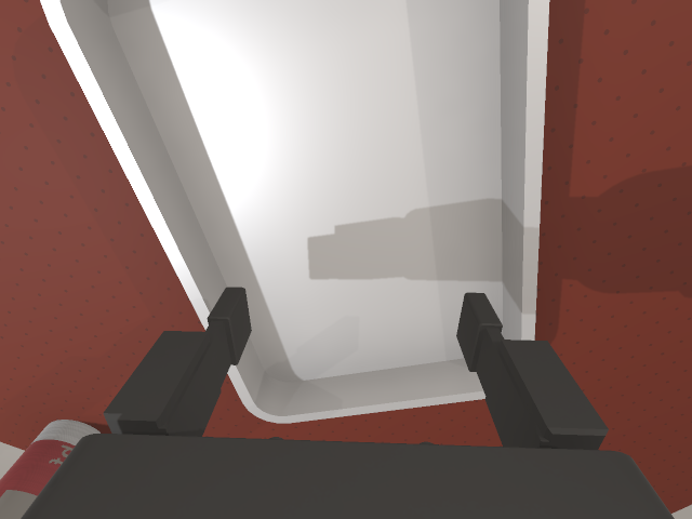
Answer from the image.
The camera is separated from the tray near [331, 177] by 159 mm.
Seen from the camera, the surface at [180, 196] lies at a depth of 159 mm.
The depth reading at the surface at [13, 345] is 216 mm.
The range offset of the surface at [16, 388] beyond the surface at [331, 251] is 57 mm.
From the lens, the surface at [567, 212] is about 168 mm away.
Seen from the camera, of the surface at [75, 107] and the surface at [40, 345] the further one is the surface at [40, 345].
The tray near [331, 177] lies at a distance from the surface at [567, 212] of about 112 mm.
